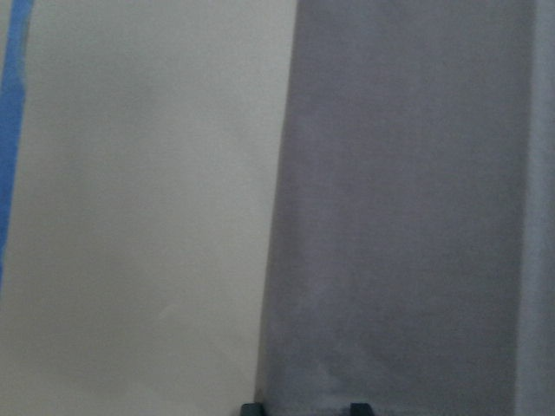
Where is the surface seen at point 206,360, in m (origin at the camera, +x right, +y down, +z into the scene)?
(-0.028, 0.059, 0.158)

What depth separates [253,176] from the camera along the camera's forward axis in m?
0.166

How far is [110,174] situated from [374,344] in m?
0.126

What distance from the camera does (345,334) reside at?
0.163m

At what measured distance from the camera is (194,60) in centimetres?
16.8

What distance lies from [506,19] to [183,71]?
144 mm

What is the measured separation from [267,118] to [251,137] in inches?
0.42

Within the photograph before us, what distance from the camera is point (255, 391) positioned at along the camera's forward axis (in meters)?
0.158

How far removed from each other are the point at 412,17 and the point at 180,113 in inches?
4.27

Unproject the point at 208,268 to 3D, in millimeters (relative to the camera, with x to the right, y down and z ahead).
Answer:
(-28, 23, 161)

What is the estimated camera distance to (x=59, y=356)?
0.155m

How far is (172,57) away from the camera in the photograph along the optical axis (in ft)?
0.549

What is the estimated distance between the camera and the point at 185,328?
15.9 centimetres

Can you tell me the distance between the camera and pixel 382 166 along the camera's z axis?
0.556ft

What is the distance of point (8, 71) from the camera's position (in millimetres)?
161

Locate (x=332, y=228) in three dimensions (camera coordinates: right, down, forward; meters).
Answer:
(0.022, 0.007, 0.166)

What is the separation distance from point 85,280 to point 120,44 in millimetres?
97

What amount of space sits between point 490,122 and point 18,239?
200 mm
